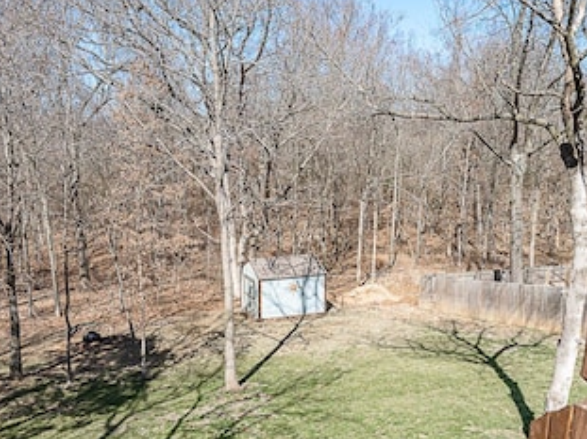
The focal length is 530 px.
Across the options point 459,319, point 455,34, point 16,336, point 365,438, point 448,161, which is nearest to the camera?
point 365,438

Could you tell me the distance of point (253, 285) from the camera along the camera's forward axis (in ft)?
53.3

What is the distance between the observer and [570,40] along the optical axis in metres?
5.19

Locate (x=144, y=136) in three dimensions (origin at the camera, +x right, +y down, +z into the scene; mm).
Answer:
(-3952, -2144, 14248)

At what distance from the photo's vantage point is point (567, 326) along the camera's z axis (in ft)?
18.9

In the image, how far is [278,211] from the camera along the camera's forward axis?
21.7 meters

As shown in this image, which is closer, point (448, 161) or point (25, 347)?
point (25, 347)

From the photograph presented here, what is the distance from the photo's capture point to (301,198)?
75.7ft

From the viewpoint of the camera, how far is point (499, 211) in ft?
101

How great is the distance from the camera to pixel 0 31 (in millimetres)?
11752

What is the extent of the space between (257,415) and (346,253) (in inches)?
711

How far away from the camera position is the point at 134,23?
10.1 m

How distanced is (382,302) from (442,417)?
9.28m

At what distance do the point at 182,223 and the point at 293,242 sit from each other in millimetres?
6136

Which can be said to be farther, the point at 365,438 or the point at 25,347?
the point at 25,347

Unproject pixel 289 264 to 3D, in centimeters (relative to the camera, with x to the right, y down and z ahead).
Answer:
(-13, 146, 1667)

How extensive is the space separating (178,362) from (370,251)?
1534cm

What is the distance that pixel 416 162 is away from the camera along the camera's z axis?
24.4 m

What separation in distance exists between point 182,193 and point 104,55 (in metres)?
5.01

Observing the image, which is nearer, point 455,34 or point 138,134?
point 455,34

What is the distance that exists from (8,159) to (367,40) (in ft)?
44.8

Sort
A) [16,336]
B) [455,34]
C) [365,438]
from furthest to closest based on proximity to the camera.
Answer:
[16,336], [455,34], [365,438]

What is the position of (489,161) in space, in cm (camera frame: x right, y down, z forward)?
(795, -228, 2237)
